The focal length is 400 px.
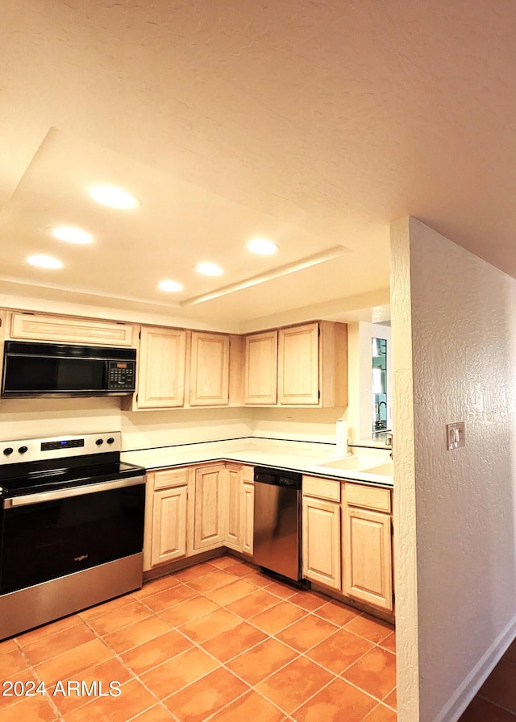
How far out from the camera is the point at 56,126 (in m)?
1.09

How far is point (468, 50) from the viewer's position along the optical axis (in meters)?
0.85

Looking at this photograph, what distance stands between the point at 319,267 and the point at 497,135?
1.26 m

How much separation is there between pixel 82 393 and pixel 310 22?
283 cm

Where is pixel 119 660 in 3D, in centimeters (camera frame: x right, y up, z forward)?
(-74, -159, 213)

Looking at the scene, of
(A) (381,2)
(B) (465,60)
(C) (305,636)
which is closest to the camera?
(A) (381,2)

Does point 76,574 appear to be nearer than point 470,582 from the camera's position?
No

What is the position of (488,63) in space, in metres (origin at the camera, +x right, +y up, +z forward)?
(0.51, 0.65, 0.88)

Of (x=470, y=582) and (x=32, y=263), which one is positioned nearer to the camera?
(x=470, y=582)

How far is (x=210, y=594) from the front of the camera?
2.88 meters

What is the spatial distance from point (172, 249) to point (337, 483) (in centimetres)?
183

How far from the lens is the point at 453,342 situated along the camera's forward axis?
188 centimetres

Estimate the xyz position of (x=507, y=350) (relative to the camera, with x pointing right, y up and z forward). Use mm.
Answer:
(1568, 63, 2520)

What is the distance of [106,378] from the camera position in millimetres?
3164

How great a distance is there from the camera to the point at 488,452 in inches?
85.4

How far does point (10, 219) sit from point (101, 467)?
6.90 feet

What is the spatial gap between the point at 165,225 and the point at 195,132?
744 mm

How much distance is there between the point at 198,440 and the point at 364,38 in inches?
141

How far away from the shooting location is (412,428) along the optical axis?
5.13 ft

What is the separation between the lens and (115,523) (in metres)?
2.86

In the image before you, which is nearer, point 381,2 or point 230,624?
point 381,2

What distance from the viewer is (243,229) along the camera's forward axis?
187cm

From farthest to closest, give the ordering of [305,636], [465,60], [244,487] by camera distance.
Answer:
[244,487] > [305,636] > [465,60]
